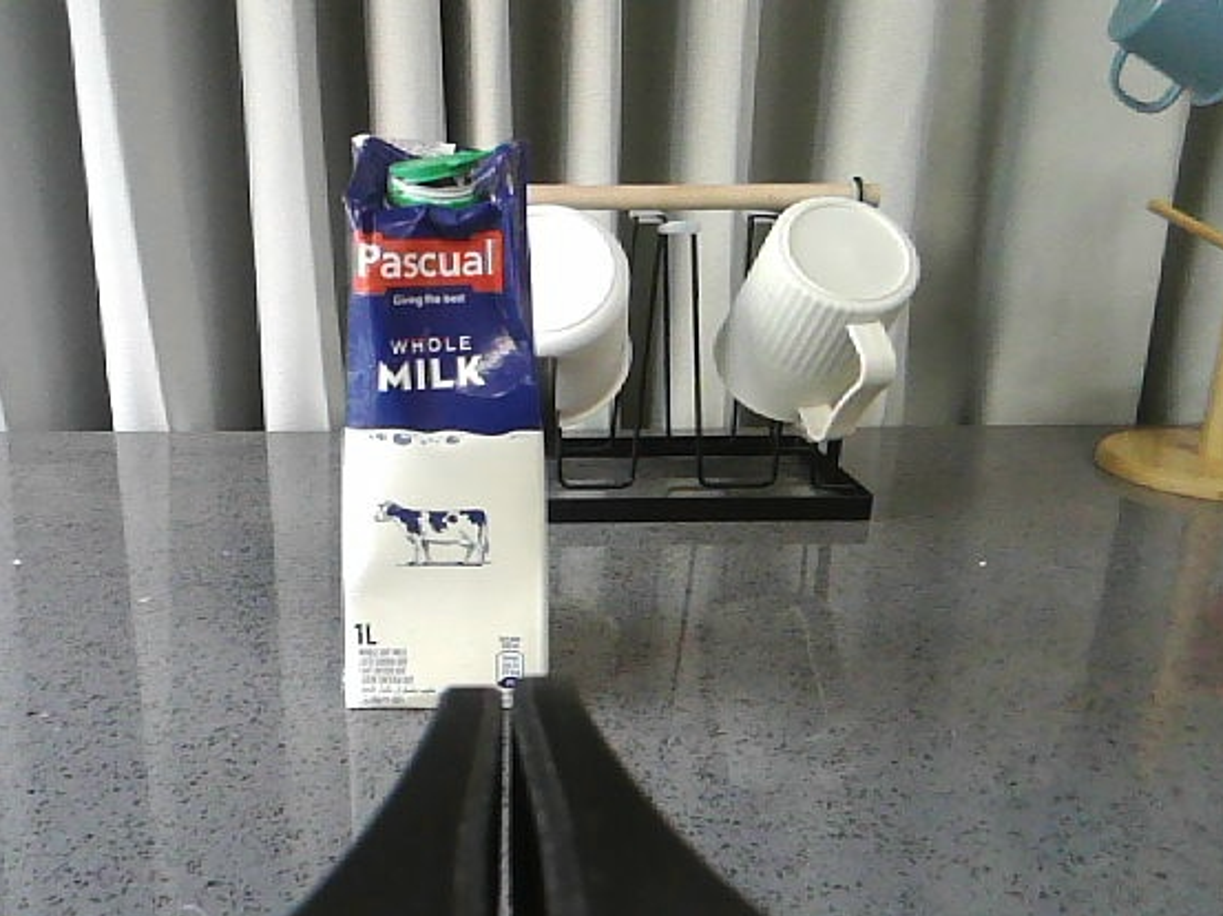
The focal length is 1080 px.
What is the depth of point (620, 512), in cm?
59.4
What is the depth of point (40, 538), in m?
0.56
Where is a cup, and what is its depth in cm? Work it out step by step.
Pixel: (803, 352)
Edge pixels: (774, 418), (878, 210)
Apparent size = √((878 − 774)² + (418 − 210)²) = 233 px
Real size ≈ 11.8 cm
Depth = focal length × real size / apparent size = 1080 × 11.8 / 233 = 54.7 cm
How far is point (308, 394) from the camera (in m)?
0.76
